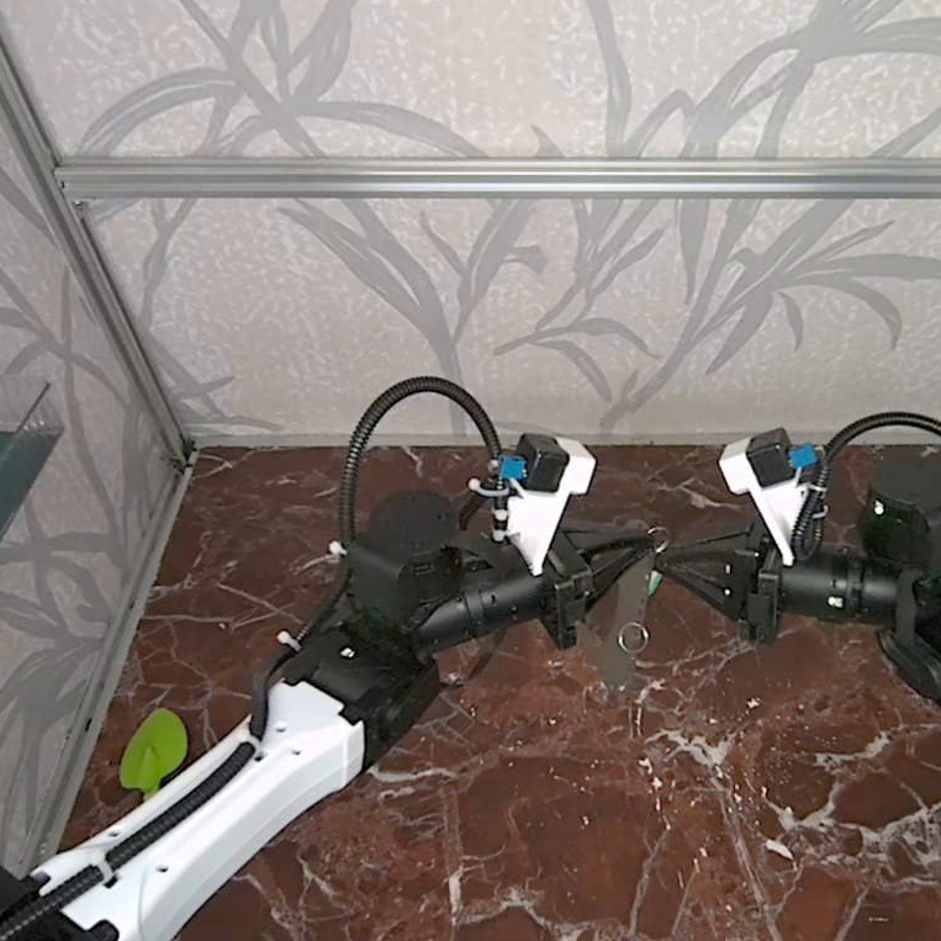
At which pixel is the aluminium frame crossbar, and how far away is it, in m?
(69, 179), 0.960 m
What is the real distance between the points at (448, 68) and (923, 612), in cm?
68.5
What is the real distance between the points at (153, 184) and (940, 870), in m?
1.060
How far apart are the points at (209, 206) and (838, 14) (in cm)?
68.4
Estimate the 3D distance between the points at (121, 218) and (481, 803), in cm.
75.5
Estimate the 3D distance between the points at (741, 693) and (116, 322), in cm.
84.8
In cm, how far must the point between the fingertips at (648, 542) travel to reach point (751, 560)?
8.2
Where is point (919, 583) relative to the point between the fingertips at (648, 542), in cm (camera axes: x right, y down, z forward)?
17.2, 2.6, -9.6
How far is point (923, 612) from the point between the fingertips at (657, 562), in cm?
20.1
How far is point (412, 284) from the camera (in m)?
1.089
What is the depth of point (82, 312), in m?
1.057
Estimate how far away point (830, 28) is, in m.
0.874
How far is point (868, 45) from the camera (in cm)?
88.5
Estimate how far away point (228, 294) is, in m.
1.096
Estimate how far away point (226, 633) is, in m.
1.046
